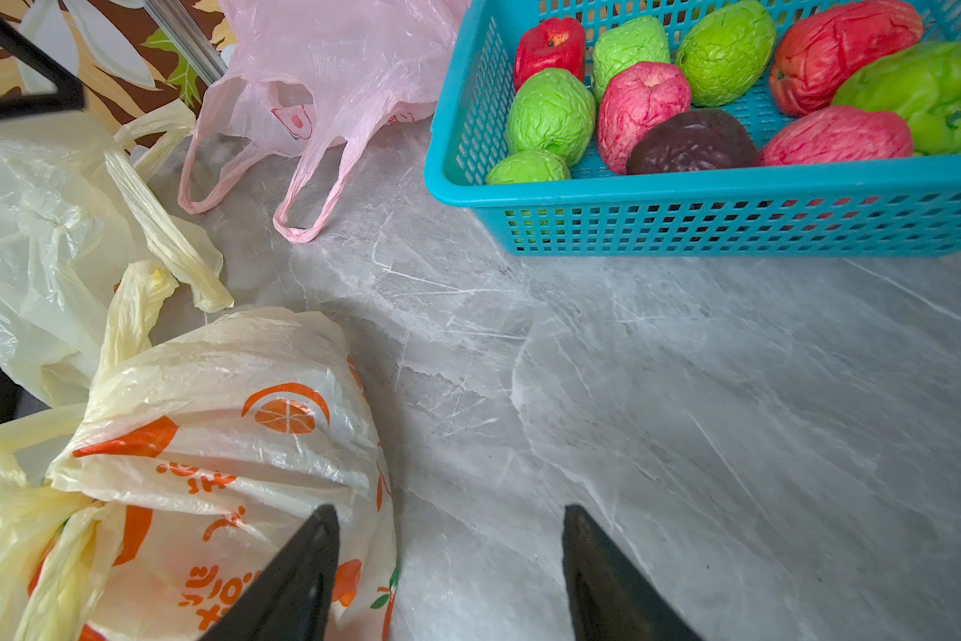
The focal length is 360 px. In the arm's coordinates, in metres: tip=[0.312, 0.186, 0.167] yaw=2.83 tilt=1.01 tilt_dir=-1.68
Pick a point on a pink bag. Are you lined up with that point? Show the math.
Pink bag: at (364, 54)
Going straight down, the gripper lands at: (521, 535)
Gap right in the image ≈ -0.107 m
Gap up in the image ≈ 0.389 m
Image right, in the arm's axes = (cos(yaw), sin(yaw)) = (cos(2.83), sin(2.83)) = (-0.952, 0.307)
Image up, in the arm's axes = (-sin(yaw), cos(yaw)) = (-0.307, -0.952)
Move = gap right × image right + gap up × image up = -0.107 × (-0.952, 0.307) + 0.389 × (-0.307, -0.952) = (-0.018, -0.403) m
New position = tip + move = (0.312, 0.186) + (-0.018, -0.403) = (0.294, -0.217) m
Length of the move = √((-0.018)² + (-0.403)²) = 0.403 m
Lined up (within 0.02 m)? 0.403 ≥ 0.02, so no
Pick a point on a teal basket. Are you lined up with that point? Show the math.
Teal basket: at (695, 210)
Going straight down, the gripper lands at: (521, 535)
Gap right in the image ≈ 0.123 m
Gap up in the image ≈ 0.154 m
Image right, in the arm's axes = (cos(yaw), sin(yaw)) = (cos(2.83), sin(2.83)) = (-0.952, 0.307)
Image up, in the arm's axes = (-sin(yaw), cos(yaw)) = (-0.307, -0.952)
Move = gap right × image right + gap up × image up = 0.123 × (-0.952, 0.307) + 0.154 × (-0.307, -0.952) = (-0.164, -0.109) m
New position = tip + move = (0.312, 0.186) + (-0.164, -0.109) = (0.148, 0.077) m
Length of the move = √((-0.164)² + (-0.109)²) = 0.197 m
Lined up (within 0.02 m)? 0.197 ≥ 0.02, so no
